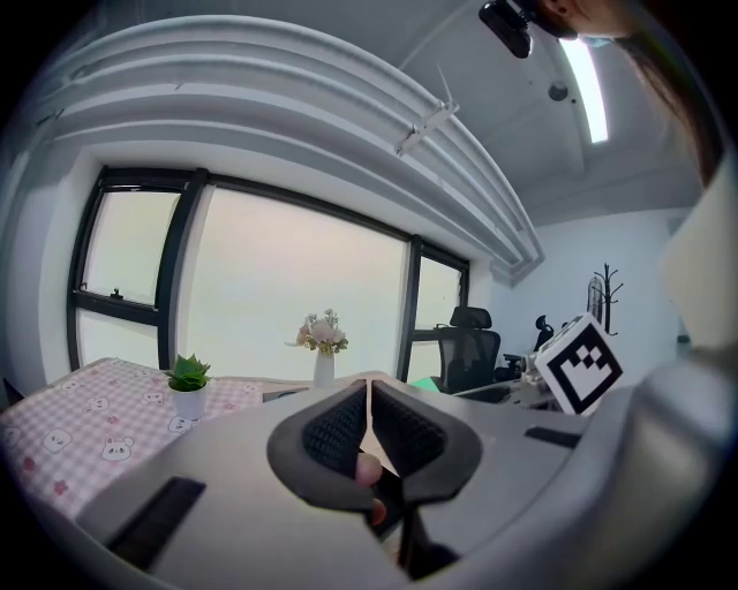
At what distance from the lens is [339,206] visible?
116.8 centimetres

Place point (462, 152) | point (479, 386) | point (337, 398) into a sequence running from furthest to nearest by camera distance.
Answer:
point (479, 386) > point (462, 152) > point (337, 398)

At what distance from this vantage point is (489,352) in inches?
47.56

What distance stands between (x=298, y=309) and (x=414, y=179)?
1.22 meters

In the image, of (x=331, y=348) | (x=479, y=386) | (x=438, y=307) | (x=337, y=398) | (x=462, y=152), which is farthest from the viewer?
(x=438, y=307)

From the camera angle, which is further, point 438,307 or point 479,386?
point 438,307

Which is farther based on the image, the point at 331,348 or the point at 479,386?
the point at 479,386

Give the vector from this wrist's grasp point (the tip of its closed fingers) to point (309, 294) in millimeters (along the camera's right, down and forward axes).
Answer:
(-403, -54, 1018)

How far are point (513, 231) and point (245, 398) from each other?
2.38 meters

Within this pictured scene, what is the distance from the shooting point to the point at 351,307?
127.6cm

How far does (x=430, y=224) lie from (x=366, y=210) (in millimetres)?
509

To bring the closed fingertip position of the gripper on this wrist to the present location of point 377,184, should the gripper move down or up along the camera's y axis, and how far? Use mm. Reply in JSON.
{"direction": "up", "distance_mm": 753}

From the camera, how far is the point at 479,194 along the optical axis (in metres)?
1.06

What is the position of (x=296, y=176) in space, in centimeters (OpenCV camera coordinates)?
(-41.5, -68.3, 85.4)

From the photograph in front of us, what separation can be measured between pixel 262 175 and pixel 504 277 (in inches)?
112.76

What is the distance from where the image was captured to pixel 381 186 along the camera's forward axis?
1012 millimetres

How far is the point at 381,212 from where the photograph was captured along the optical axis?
1.20 m

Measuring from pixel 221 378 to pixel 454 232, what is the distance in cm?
183.8

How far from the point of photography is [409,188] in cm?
113.0

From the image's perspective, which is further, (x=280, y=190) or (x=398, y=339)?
(x=398, y=339)

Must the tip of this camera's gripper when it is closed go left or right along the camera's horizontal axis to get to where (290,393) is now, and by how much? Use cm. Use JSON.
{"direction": "left", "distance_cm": 25.2}

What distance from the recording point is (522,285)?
206.9 cm

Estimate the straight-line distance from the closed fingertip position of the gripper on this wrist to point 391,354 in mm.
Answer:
1431

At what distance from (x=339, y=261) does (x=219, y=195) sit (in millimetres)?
939

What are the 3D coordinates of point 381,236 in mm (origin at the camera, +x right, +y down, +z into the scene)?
(104, -487, 1417)

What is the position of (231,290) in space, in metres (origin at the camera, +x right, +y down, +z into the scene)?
(-0.829, -0.022, 0.892)

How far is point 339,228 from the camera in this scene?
1236 mm
